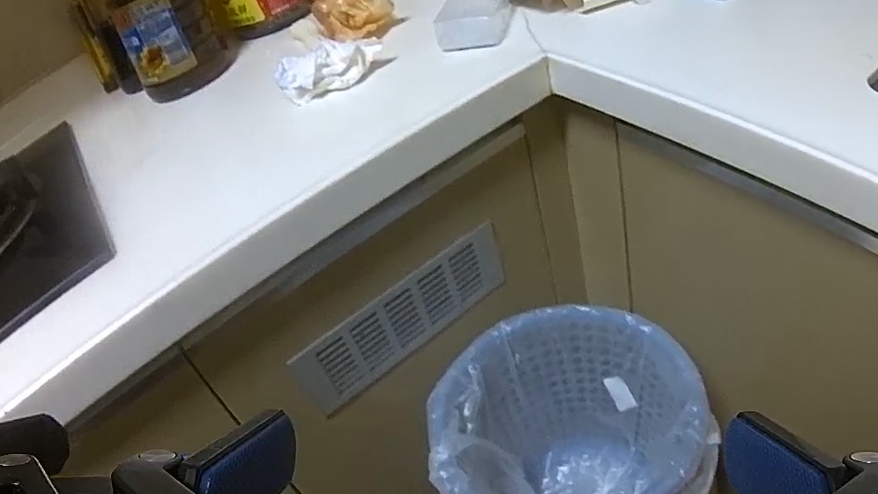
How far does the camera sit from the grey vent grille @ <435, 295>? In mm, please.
I'd say 597 millimetres.
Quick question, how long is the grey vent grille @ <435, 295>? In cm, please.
Roughly 22.4 centimetres.
